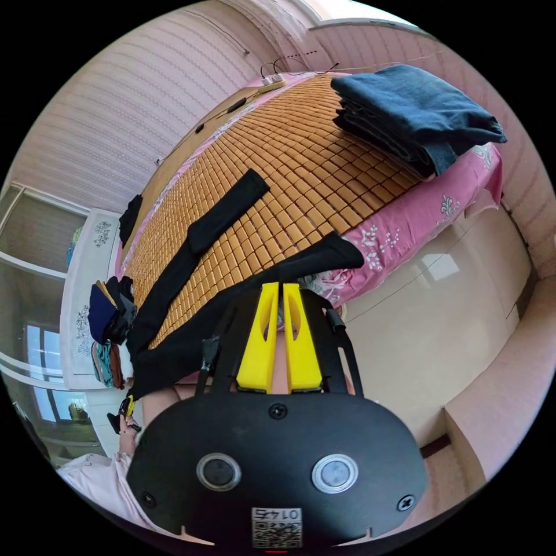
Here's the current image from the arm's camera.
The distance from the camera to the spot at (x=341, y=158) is 0.273 m.
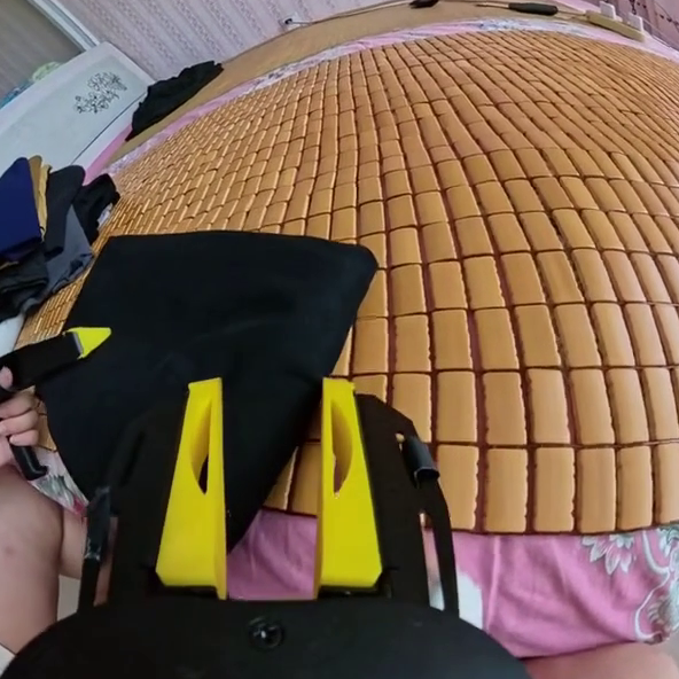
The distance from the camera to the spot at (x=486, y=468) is 0.145 m.
